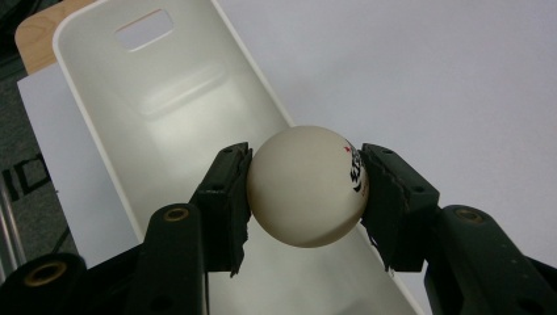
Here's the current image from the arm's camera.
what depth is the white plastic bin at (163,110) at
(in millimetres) That's 255 millimetres.
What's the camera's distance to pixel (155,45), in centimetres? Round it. It's about 22 centimetres away.
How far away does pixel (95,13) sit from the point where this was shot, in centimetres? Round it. Approximately 18 centimetres.
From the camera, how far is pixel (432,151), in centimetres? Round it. Roughly 24 centimetres from the viewpoint.
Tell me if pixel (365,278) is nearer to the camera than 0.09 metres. No.
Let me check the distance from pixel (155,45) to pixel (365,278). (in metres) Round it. Best guess: 0.24 metres.
